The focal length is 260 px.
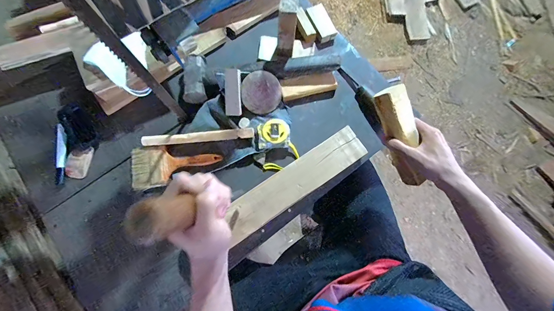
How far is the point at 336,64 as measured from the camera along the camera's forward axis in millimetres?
586

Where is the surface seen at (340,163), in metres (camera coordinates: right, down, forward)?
(0.130, 0.016, 0.529)

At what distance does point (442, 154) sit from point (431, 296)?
9.25 inches

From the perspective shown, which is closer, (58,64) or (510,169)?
(58,64)

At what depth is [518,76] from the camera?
4.959 ft

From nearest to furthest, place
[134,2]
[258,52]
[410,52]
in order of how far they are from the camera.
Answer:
[134,2], [258,52], [410,52]

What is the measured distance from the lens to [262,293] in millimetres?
498

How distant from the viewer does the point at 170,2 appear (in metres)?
0.363

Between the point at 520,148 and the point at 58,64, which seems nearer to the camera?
the point at 58,64

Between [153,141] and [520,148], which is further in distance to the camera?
[520,148]

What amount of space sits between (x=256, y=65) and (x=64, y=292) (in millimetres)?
1227

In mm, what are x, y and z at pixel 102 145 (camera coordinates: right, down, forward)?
(-386, -23, 571)

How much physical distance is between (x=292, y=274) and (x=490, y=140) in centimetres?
147.0

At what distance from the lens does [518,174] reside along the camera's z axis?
4.410ft

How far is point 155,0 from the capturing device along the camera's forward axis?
0.347m

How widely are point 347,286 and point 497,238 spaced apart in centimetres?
24.9

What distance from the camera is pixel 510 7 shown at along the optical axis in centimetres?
169.3

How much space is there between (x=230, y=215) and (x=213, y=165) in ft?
0.411

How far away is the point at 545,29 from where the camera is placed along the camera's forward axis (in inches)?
64.38

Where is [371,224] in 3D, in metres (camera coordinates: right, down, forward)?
(0.215, 0.156, 0.583)

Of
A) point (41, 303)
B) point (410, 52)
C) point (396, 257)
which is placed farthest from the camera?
point (410, 52)

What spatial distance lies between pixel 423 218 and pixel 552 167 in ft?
2.436

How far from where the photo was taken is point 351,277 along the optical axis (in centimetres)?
48.6
